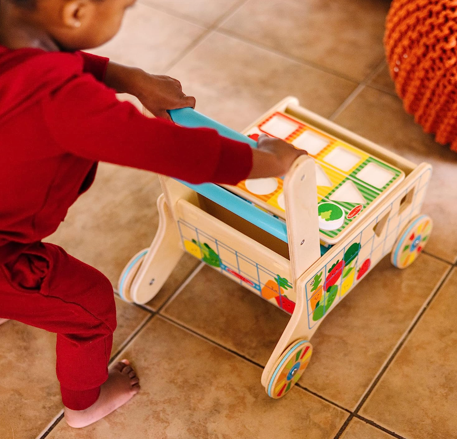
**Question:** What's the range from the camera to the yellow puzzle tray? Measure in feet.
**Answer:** 4.1

